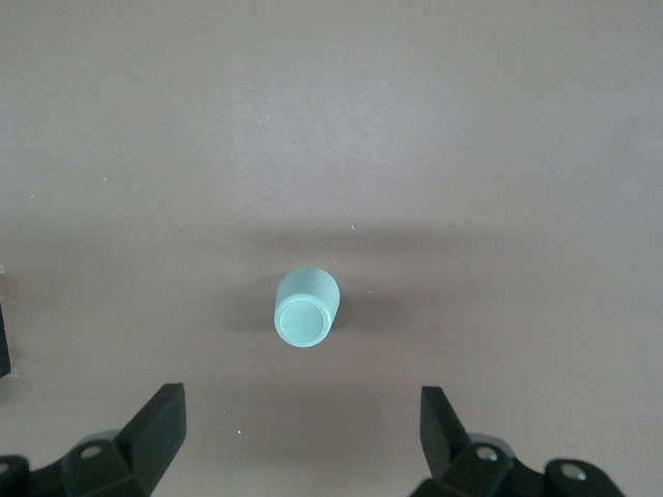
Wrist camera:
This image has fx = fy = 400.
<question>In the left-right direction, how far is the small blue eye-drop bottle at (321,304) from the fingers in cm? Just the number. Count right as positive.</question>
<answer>no small blue eye-drop bottle in this image</answer>
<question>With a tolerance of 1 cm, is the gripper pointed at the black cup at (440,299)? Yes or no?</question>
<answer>not visible</answer>
<question>Is a mint cup in the frame? Yes or no?</question>
<answer>yes</answer>
